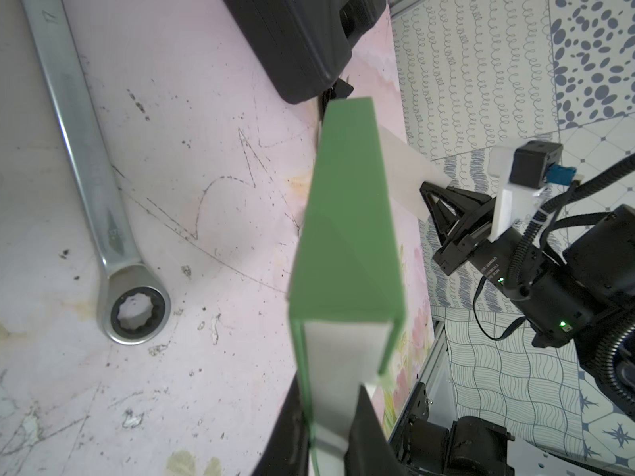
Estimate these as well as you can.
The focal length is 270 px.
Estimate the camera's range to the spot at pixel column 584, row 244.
9.2 inches

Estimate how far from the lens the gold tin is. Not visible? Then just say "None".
None

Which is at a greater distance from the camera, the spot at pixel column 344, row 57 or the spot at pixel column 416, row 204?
the spot at pixel column 416, row 204

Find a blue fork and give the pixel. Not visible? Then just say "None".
None

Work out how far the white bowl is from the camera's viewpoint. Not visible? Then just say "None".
None

